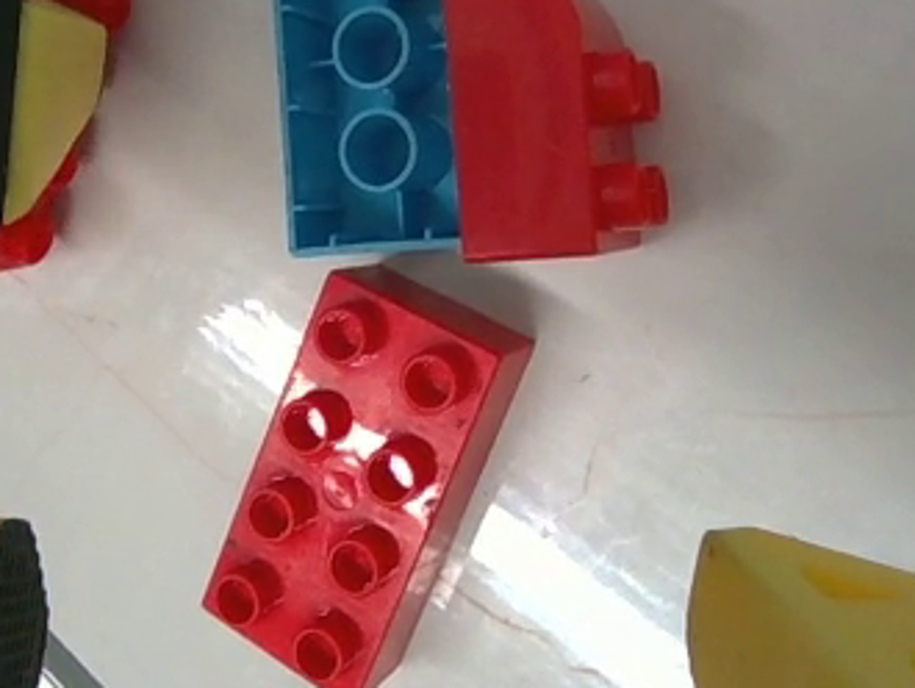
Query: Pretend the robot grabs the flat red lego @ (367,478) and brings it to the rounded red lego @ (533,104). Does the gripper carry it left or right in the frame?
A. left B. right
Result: B.
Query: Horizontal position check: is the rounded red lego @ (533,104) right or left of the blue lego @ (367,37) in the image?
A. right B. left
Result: A.
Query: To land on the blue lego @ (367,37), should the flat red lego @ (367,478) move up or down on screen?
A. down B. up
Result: B.
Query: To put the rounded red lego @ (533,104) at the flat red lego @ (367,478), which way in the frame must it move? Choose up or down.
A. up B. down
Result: B.
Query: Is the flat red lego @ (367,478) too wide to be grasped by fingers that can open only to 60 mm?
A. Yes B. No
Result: B.
